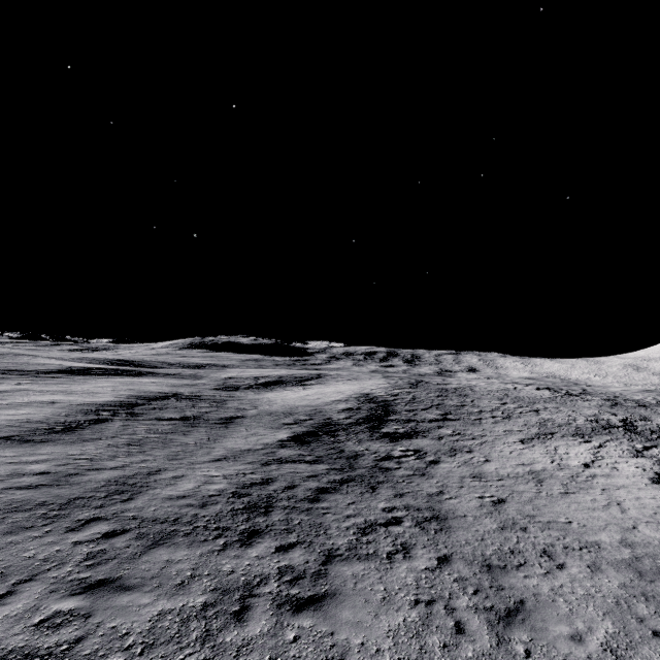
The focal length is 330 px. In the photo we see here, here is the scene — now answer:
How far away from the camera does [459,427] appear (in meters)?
24.4

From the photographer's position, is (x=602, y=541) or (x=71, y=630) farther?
(x=602, y=541)

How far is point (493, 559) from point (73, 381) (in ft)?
123

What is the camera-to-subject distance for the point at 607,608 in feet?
23.8

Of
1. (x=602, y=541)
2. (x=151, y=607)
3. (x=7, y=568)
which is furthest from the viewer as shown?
(x=602, y=541)

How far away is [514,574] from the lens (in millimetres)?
8234

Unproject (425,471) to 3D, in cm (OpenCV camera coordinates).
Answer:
(456, 677, 1577)

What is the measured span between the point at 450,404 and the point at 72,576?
1189 inches

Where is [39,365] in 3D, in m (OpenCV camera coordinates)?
(-35.11, 4.30, 39.91)

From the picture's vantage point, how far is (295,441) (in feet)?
60.9

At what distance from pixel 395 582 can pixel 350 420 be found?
1699 centimetres

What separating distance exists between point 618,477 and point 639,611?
11882 mm

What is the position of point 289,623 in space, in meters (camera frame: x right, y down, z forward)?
(-0.73, 5.25, 5.91)

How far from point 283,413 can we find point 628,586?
20.3 m

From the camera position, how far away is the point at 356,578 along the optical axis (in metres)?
7.43

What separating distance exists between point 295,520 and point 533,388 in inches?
1960

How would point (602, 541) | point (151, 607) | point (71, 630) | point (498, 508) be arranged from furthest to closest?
point (498, 508) → point (602, 541) → point (151, 607) → point (71, 630)

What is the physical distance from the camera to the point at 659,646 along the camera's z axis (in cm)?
633

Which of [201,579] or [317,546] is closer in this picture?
[201,579]

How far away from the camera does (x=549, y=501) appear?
13.1 meters

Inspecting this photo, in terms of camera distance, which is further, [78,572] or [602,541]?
[602,541]

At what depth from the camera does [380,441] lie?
1992 cm

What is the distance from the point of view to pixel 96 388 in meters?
28.2
